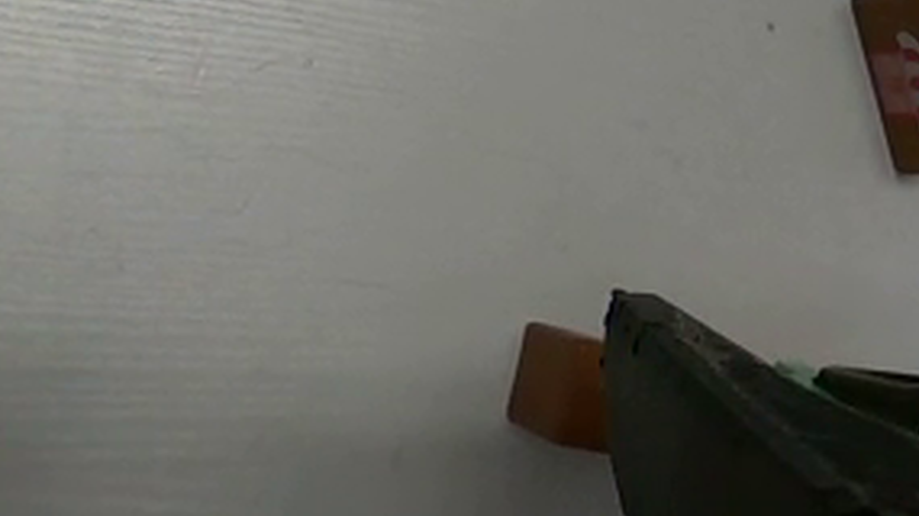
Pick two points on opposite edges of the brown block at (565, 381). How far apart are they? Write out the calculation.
Physical span ≈ 3.0 cm
Edge pixels: (554, 440), (576, 332)
Apparent span = √((576 - 554)² + (440 - 332)²) = 110 px
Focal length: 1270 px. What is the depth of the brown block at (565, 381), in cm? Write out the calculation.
Distance from the camera = focal length × physical span / apparent span = 1270 × 3.0 / 110 = 34.6 cm
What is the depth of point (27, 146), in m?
0.321
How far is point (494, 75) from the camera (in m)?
0.360
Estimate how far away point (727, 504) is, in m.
0.106
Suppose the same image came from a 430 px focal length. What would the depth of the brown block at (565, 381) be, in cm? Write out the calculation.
Distance from the camera = focal length × physical span / apparent span = 430 × 3.0 / 110 = 11.7 cm
